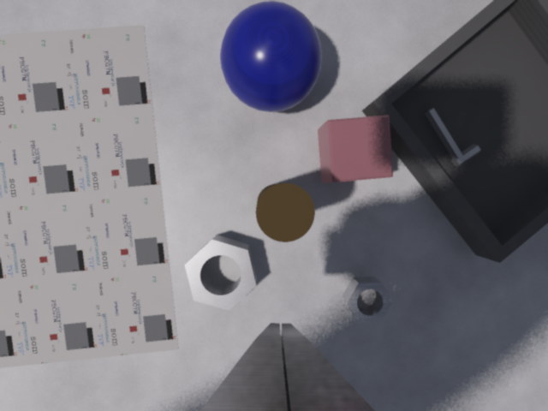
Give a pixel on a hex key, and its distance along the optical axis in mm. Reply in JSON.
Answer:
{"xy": [449, 141], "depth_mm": 213}

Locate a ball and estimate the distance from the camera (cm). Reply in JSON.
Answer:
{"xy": [271, 56], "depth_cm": 16.0}

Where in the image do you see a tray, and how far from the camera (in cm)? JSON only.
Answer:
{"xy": [484, 114], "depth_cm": 21.9}

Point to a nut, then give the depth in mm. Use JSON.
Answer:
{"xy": [213, 289], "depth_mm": 208}

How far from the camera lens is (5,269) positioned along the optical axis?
0.701ft

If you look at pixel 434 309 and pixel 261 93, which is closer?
pixel 261 93

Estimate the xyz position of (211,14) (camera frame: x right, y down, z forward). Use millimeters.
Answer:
(-39, -121, 210)

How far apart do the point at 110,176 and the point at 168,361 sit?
128mm

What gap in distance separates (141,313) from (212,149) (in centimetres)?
11.8

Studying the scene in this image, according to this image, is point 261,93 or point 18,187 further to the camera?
point 18,187

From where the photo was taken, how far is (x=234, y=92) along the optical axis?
0.184m

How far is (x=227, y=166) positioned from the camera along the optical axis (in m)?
0.216

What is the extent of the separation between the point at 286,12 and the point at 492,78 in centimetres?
14.8

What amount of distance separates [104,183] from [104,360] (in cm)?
11.6

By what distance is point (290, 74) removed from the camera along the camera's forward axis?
0.543 ft

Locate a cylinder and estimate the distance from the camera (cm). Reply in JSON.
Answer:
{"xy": [284, 211], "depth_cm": 13.9}

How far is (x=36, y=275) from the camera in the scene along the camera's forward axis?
0.705 ft

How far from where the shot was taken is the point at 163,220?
216 mm

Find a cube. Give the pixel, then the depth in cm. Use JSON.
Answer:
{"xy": [355, 149], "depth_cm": 18.5}

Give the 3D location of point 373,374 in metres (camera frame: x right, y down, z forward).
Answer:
(0.069, 0.116, 0.229)

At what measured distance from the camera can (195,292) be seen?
0.200 metres

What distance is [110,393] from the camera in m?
0.222
